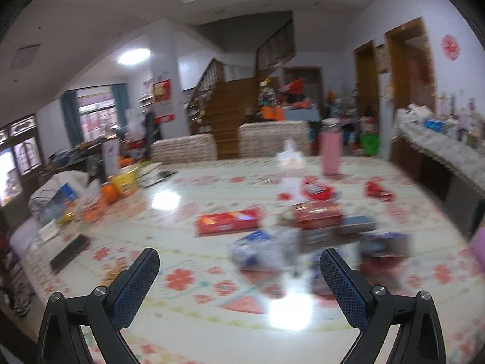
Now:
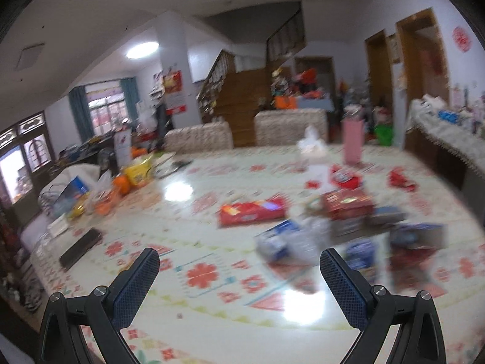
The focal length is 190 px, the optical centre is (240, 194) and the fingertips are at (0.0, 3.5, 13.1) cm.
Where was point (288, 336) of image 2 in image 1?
[254, 335]
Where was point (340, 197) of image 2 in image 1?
[309, 208]
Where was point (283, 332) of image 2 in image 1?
[251, 331]
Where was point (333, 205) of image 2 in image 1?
[302, 216]
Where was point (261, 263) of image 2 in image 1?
[233, 269]
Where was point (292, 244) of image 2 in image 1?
[261, 252]
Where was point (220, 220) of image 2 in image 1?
[198, 229]
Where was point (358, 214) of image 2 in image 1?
[328, 224]
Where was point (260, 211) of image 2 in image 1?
[235, 221]
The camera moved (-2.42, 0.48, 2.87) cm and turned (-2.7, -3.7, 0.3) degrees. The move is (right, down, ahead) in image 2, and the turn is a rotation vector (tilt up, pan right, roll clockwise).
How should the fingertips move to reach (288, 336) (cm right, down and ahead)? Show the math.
Match in image 1: (254, 335)
Lens distortion: too large to triangulate
Estimated depth ≈ 17.7 cm
Right of the camera ≈ 5.8 cm
Down from the camera ≈ 17.2 cm
From the fingertips = (right, down, depth) − fingertips = (5.8, 17.2, 17.7) − (0.0, 3.5, 13.1) = (5.8, 13.7, 4.6) cm
Between the fingers? no
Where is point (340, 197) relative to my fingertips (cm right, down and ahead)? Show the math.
Match in image 1: (309, 208)
Lens distortion: too large to triangulate
Estimated depth ≈ 30.6 cm
Right of the camera ≈ 17.8 cm
Down from the camera ≈ 0.5 cm
From the fingertips = (right, down, depth) − fingertips = (17.8, 0.5, 30.6) − (0.0, 3.5, 13.1) = (17.8, -3.0, 17.5) cm
Between the fingers? no
